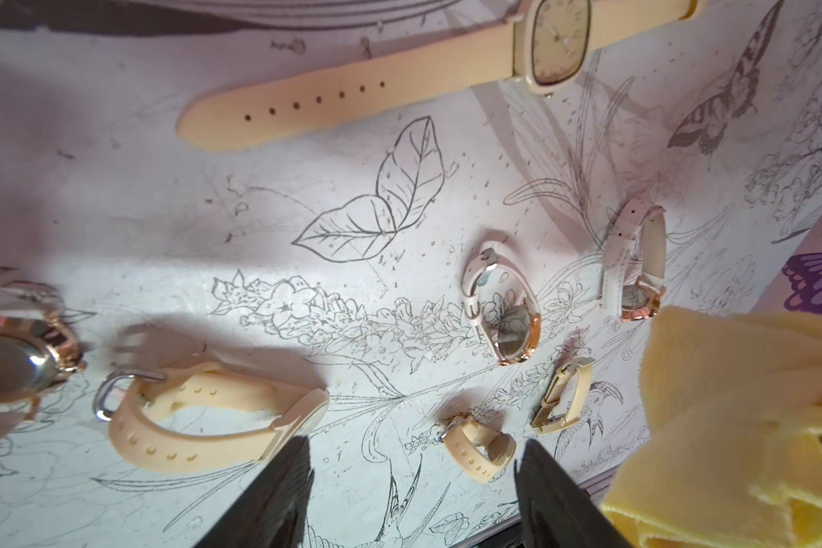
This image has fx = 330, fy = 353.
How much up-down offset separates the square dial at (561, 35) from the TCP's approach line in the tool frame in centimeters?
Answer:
10.6 cm up
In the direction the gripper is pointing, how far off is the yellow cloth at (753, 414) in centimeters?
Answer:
1.5 cm
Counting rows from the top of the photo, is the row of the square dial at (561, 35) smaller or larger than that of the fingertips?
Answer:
smaller
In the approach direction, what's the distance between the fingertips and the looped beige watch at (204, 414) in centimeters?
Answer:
3.4 cm
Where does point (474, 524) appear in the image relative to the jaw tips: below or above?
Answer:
below
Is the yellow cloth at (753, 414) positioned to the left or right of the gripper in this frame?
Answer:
right
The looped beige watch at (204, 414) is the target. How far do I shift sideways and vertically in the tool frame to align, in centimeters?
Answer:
8.7 cm left, then 2.3 cm down
